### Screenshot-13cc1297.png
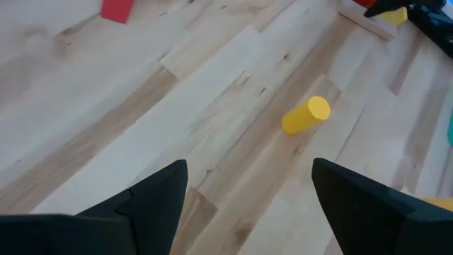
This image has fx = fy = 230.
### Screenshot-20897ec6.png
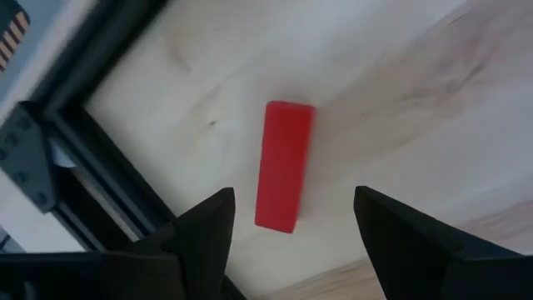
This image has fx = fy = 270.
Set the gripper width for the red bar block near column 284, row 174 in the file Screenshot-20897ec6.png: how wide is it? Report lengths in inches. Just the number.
1.0

